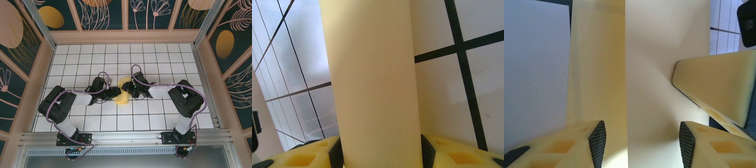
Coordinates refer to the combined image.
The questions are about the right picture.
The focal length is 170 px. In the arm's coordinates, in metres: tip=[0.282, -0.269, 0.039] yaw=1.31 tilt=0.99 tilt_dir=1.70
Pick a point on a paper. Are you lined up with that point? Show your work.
Paper: at (666, 27)
Where the gripper would land if lowered straight down: (628, 123)
Gap right in the image ≈ 0.036 m
Gap up in the image ≈ 0.057 m
Image right, in the arm's axes = (cos(yaw), sin(yaw)) = (cos(1.31), sin(1.31)) = (0.258, 0.966)
Image up, in the arm's axes = (-sin(yaw), cos(yaw)) = (-0.966, 0.258)
Move = gap right × image right + gap up × image up = 0.036 × (0.258, 0.966) + 0.057 × (-0.966, 0.258) = (-0.046, 0.049) m
New position = tip + move = (0.282, -0.269) + (-0.046, 0.049) = (0.236, -0.220) m
Length of the move = √((-0.046)² + 0.049²) = 0.067 m
Lined up (within 0.02 m)? 0.067 ≥ 0.02, so no
